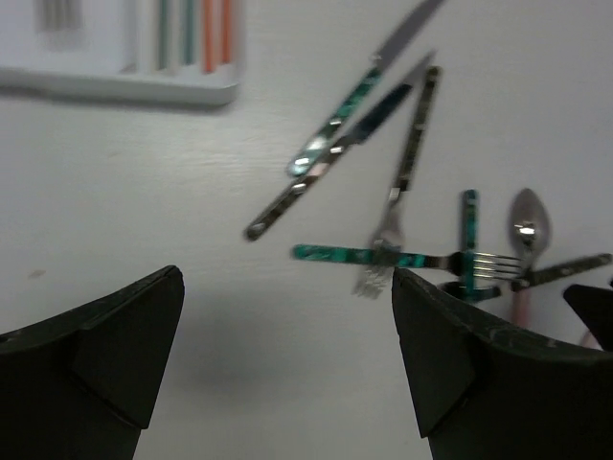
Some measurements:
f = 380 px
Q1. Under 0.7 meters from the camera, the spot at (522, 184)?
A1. yep

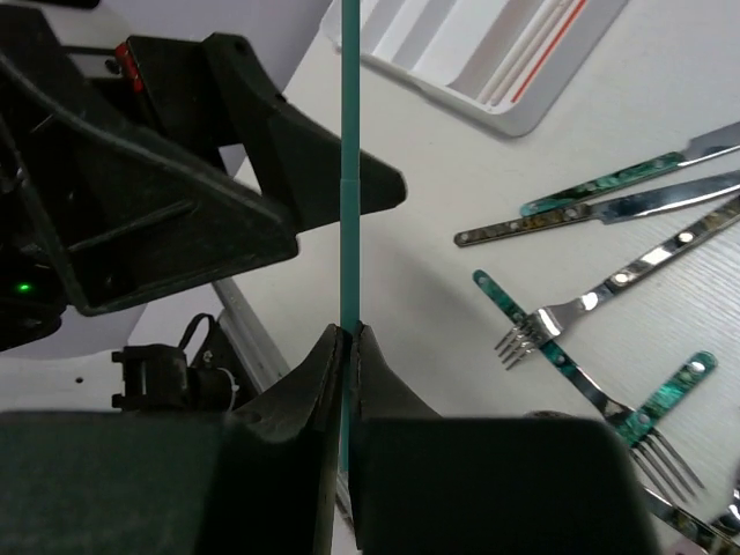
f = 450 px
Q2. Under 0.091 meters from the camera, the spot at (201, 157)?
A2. nope

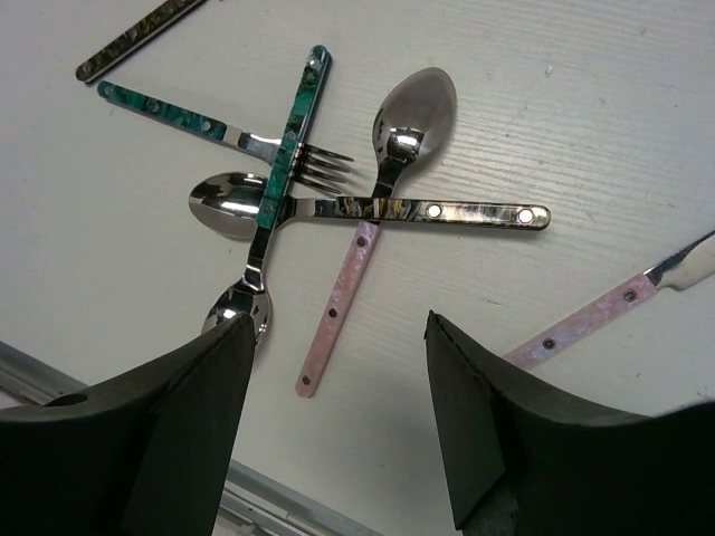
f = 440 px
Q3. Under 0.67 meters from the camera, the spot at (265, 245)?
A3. yep

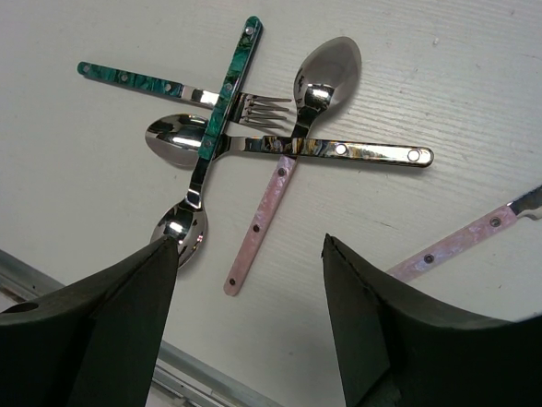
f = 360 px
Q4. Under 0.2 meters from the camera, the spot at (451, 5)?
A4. nope

